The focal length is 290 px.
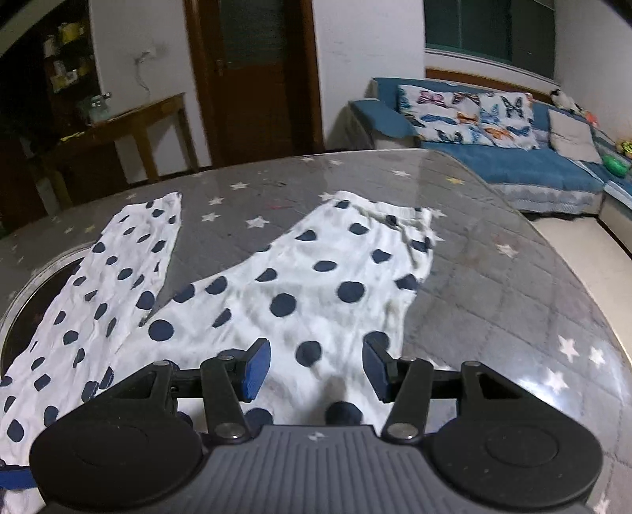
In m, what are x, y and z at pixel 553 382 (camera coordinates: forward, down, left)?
(0.151, 0.079, -0.175)

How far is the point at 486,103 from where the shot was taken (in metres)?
1.542

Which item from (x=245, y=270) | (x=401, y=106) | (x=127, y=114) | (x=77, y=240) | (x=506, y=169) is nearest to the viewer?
(x=245, y=270)

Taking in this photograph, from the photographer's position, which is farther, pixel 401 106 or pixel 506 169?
pixel 401 106

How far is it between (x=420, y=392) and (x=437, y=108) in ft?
6.614

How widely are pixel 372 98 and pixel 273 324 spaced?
6.339 ft

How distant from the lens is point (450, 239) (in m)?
0.286

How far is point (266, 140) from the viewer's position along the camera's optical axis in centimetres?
214.6

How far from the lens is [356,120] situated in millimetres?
1507

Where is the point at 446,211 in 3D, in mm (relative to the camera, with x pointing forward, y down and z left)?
(327, -76, -159)

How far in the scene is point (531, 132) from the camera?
1580 mm

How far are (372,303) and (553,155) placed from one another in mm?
2359

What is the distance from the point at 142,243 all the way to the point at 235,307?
0.623ft

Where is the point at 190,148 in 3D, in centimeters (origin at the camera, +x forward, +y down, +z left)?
(191.4, -94.5, 94.1)

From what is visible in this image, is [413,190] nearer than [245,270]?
No

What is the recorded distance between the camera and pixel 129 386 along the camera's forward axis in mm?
66

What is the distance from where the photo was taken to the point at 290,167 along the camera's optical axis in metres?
0.458

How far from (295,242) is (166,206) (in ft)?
0.749

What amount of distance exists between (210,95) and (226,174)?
1779 millimetres

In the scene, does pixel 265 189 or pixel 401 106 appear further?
pixel 401 106

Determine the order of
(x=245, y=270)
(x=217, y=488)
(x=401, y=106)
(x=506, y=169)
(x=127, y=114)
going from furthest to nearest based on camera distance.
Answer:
(x=401, y=106) → (x=506, y=169) → (x=127, y=114) → (x=245, y=270) → (x=217, y=488)

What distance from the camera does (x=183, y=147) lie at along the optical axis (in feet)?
6.311

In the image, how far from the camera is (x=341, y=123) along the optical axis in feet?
6.254
